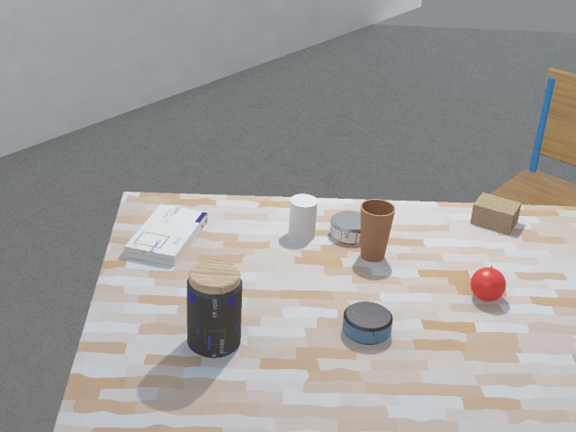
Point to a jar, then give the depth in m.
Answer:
(214, 308), 1.382 m

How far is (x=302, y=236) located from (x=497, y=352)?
1.524 feet

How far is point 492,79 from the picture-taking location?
5350 mm

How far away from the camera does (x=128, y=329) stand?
149.2 cm

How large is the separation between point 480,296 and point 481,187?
2.569 meters

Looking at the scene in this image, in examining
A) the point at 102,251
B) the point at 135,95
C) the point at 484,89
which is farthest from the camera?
the point at 484,89

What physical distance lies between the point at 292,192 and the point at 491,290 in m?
2.413

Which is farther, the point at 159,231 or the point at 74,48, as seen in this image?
the point at 74,48

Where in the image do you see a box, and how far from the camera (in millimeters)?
(166, 235), 1720 millimeters

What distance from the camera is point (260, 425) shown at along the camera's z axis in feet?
4.292

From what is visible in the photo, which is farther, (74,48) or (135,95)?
(135,95)

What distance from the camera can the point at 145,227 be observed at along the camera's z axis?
68.60 inches

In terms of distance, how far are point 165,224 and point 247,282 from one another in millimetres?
233

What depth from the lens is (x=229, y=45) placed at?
510.0 centimetres

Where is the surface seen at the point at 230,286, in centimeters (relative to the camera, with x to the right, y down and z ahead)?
(-9.0, 11.1, 137.8)

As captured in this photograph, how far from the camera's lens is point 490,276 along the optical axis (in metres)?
1.588

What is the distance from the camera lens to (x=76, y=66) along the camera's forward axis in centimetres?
427.7

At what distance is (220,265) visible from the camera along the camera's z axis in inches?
55.91

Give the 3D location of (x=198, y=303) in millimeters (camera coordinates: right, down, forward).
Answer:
(-141, 138, 1385)
